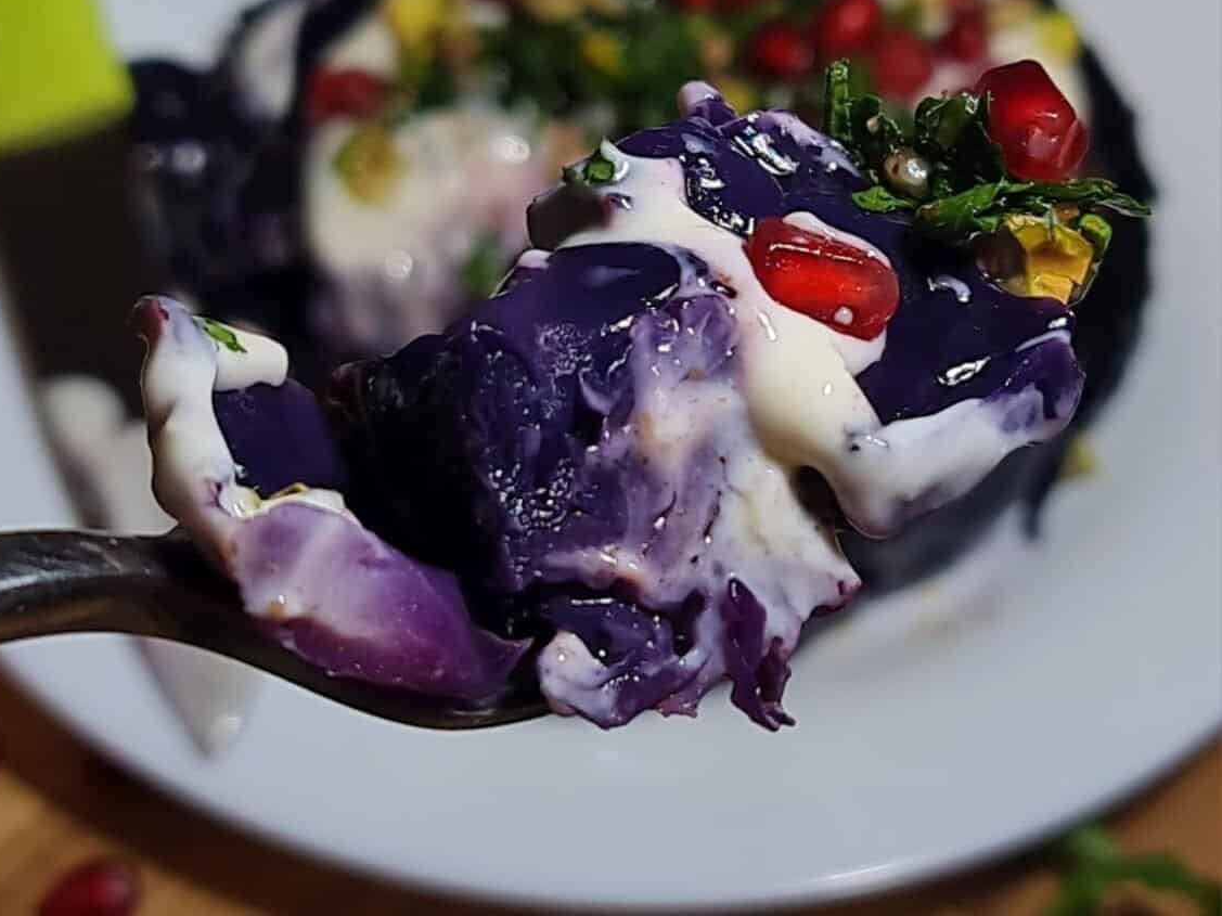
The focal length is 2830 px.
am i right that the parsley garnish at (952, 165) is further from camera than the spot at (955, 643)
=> No
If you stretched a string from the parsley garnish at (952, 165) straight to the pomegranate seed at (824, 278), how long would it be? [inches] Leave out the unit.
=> 0.5
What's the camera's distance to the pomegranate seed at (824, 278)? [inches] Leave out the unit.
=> 6.6
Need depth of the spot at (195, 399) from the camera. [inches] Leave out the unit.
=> 6.4
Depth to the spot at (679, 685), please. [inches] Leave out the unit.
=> 6.6
